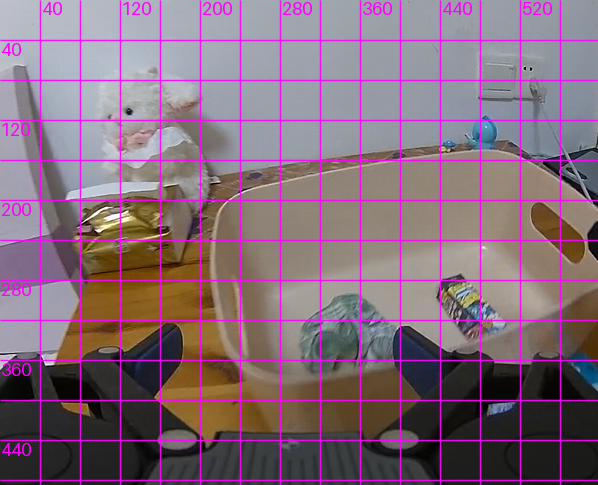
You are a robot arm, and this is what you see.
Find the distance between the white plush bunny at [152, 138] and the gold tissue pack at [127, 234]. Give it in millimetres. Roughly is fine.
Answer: 138
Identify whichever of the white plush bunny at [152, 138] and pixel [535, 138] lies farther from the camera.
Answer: pixel [535, 138]
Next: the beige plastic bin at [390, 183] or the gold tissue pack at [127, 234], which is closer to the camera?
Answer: beige plastic bin
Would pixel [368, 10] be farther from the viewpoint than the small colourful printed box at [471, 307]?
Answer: Yep
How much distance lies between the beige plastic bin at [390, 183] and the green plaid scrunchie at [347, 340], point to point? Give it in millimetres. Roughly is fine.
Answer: 154
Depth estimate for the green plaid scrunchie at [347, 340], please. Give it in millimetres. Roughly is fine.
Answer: 279
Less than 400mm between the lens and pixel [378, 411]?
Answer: Yep
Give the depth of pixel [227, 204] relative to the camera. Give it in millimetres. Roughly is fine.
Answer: 305
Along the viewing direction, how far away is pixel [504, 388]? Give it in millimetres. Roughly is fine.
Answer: 87
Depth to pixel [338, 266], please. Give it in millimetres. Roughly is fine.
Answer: 381
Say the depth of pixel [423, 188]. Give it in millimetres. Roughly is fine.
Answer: 355
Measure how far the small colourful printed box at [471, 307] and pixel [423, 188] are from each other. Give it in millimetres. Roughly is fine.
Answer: 125
